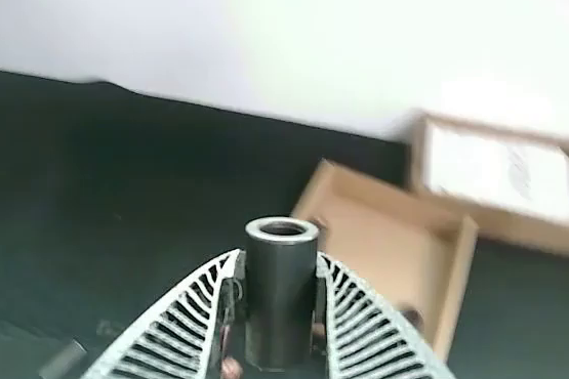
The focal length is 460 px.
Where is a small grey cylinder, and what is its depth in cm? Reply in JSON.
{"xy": [283, 244], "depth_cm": 12.0}
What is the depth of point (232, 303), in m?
0.120
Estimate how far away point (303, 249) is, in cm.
12.3
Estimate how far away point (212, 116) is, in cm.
56.8
